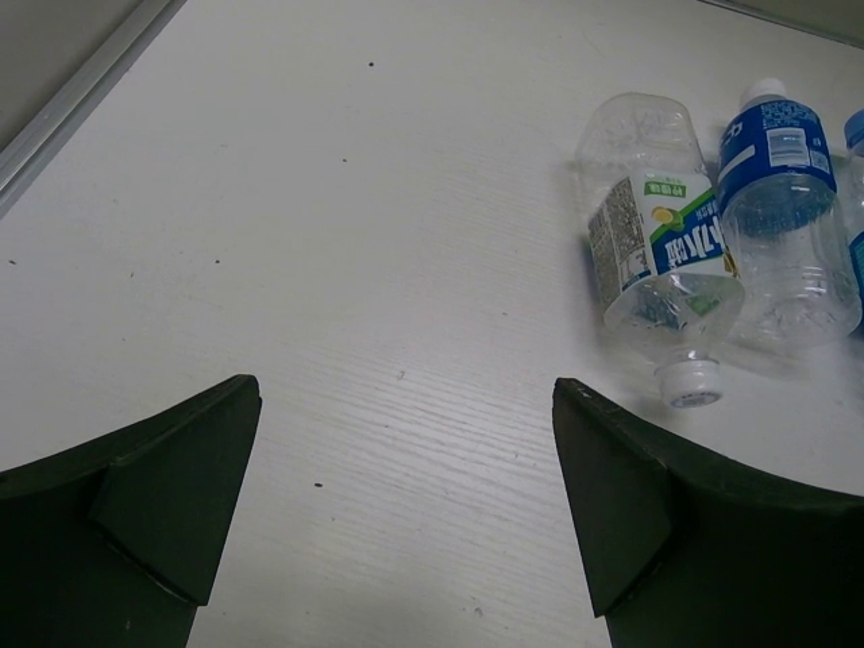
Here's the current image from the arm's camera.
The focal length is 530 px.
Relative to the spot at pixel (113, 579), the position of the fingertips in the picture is higher.
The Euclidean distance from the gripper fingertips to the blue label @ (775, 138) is 33 centimetres.
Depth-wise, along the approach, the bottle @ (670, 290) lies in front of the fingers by 11 centimetres.
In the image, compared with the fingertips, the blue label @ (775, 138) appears higher.
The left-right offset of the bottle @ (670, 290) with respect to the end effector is 13 centimetres right.
